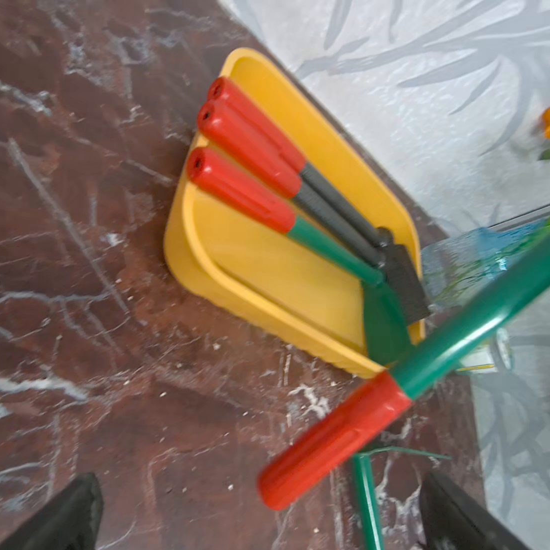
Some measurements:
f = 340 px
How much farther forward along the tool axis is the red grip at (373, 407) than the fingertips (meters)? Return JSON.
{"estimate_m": 0.088}
